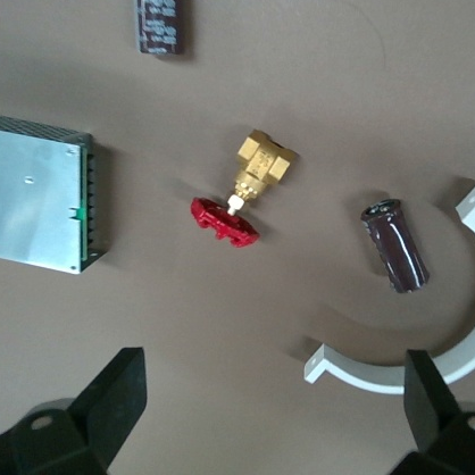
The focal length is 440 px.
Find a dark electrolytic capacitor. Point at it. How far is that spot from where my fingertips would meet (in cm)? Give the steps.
Where the fingertips would meet: at (274, 373), depth ≈ 16.4 cm
Dark electrolytic capacitor: at (394, 246), depth ≈ 30.1 cm
Ahead = object depth − fingertip depth = 30.1 − 16.4 = 13.7 cm
Right of the fingertips ≈ 7.3 cm
Down from the fingertips ≈ -3.6 cm
Distance = √(ahead² + right² + down²) = √(13.7² + 7.3² + (-3.6)²) = 15.9 cm
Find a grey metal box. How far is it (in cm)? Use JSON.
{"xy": [15, 207], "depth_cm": 30.9}
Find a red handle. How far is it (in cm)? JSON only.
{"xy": [221, 218], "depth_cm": 29.3}
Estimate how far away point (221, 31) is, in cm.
29.3
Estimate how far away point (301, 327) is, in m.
0.360
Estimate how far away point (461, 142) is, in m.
0.301
